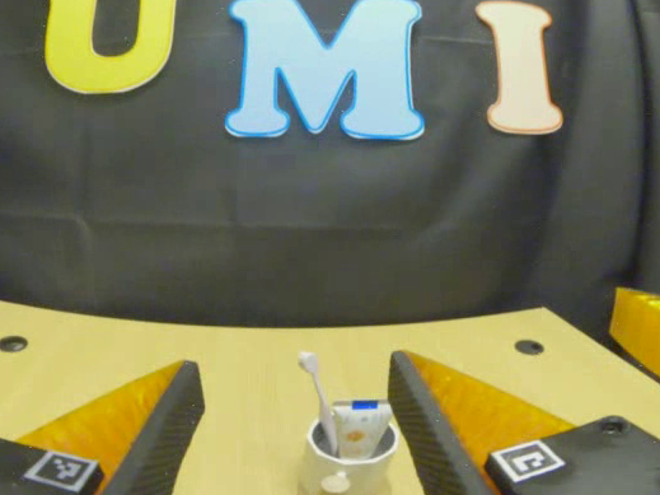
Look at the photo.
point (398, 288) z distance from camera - 64.4cm.
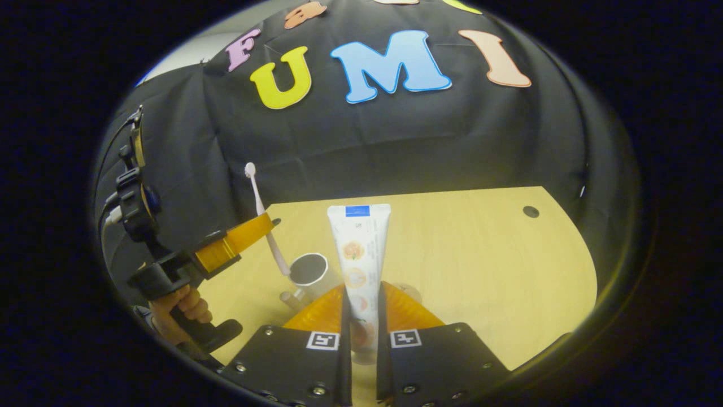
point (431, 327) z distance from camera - 7.3cm.
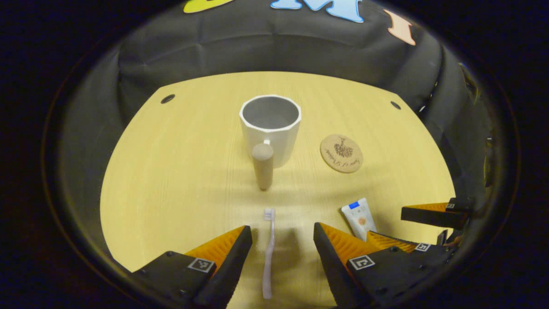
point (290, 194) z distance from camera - 20.6cm.
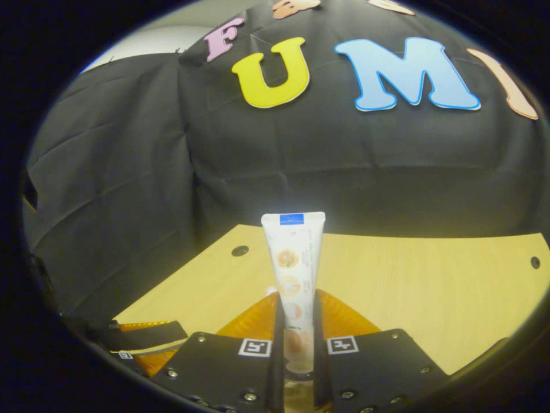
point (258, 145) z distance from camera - 60.5cm.
